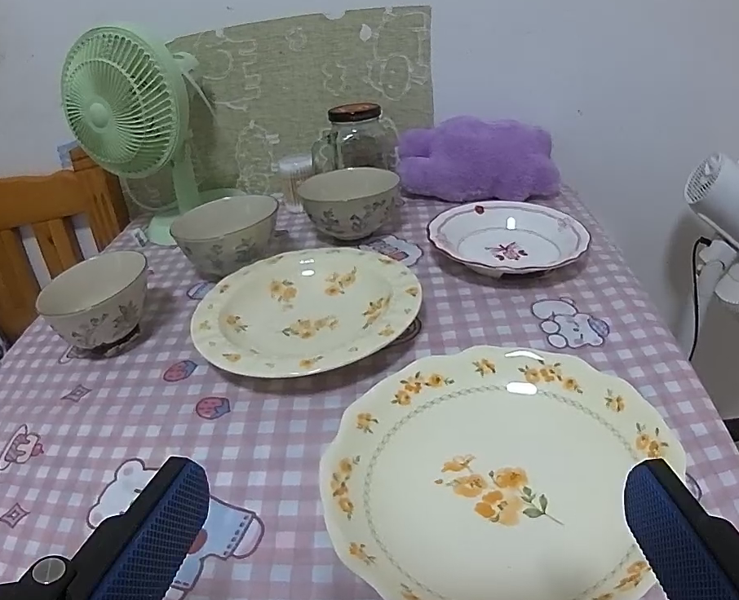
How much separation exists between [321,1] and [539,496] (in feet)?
2.308

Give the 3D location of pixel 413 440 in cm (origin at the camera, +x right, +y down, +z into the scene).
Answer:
(2.9, 9.3, 32.1)

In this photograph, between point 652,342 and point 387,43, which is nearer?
point 652,342

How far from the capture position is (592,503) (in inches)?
10.33

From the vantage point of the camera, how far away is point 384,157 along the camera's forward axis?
0.692 m

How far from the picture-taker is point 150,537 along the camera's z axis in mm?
81

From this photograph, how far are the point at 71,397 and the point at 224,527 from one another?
23.5cm

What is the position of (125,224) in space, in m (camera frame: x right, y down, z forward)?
(-0.455, -0.142, 0.850)

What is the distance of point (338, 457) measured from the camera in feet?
0.950

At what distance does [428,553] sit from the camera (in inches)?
10.17

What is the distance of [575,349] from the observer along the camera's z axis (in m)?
0.399

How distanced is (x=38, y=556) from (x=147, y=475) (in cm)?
10.9

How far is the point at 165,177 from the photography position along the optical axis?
2.691 feet

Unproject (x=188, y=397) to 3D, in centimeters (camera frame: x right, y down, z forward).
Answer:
(-15.4, 8.0, 39.9)

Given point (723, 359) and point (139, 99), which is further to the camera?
point (723, 359)

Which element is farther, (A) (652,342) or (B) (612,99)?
(B) (612,99)

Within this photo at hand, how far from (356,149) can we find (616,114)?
421 mm

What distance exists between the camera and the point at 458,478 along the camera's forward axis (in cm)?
29.8

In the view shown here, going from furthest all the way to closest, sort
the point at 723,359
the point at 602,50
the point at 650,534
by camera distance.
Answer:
the point at 723,359, the point at 602,50, the point at 650,534

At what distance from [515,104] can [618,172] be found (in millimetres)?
212

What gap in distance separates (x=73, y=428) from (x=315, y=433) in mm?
223

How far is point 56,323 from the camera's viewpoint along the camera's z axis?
40.3 cm

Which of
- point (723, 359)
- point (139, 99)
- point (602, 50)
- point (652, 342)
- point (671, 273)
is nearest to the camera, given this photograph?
point (652, 342)
